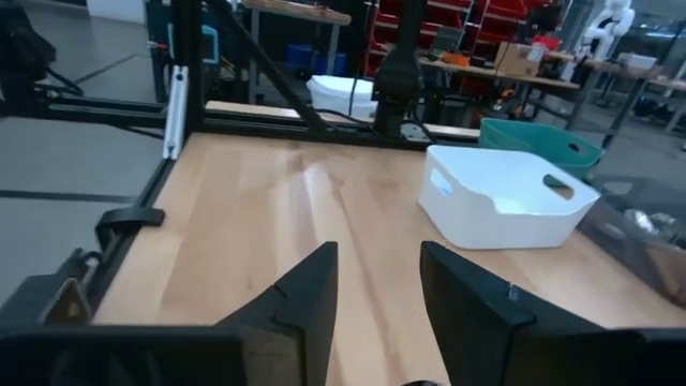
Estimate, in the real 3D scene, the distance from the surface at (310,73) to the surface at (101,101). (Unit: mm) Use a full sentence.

From the surface at (310,73) to the surface at (101,101) it is 2992 millimeters.

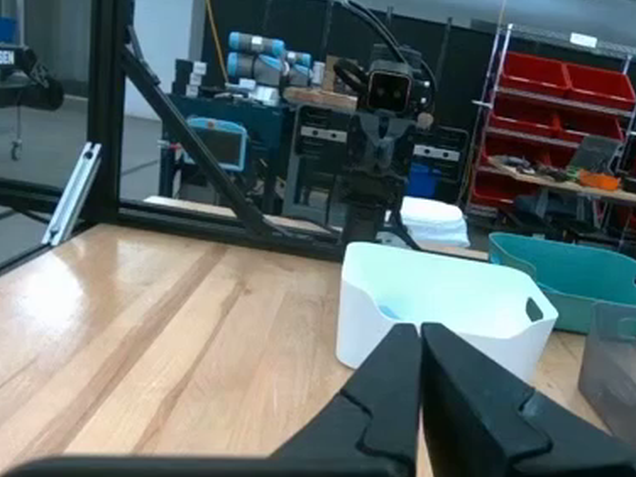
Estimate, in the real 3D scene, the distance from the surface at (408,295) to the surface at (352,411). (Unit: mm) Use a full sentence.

From the surface at (408,295) to the surface at (352,411) it is 518 millimeters.

